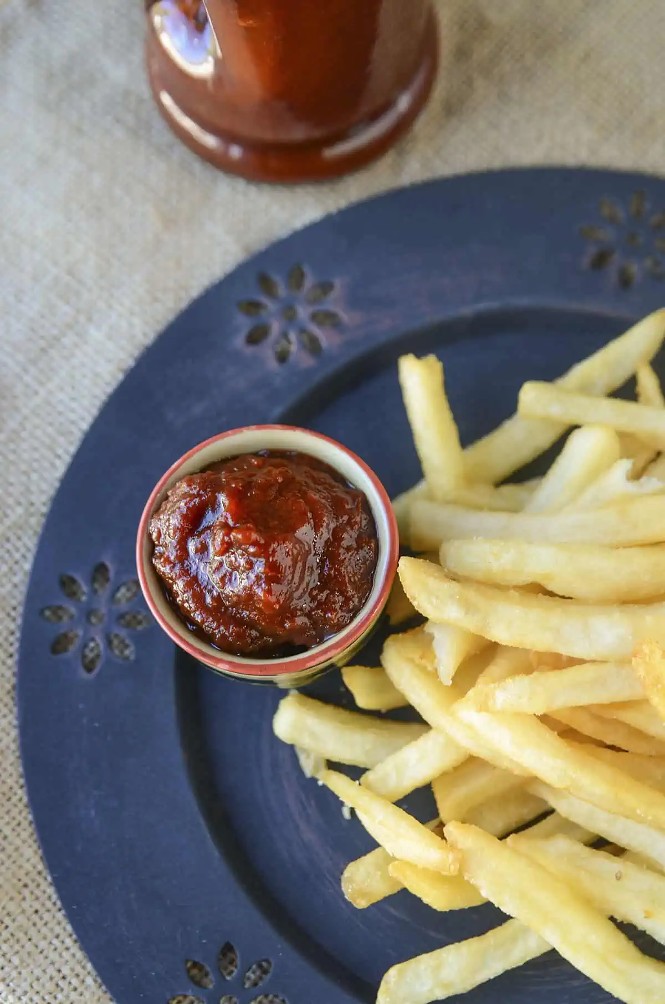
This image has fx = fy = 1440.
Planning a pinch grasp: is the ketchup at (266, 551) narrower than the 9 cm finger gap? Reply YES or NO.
YES.
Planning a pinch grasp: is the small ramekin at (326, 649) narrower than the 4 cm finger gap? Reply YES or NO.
NO.
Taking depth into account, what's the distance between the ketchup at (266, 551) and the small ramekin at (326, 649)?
3.0 cm.
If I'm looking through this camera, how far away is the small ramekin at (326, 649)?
35.4 cm.
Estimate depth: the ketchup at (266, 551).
34.3 cm.
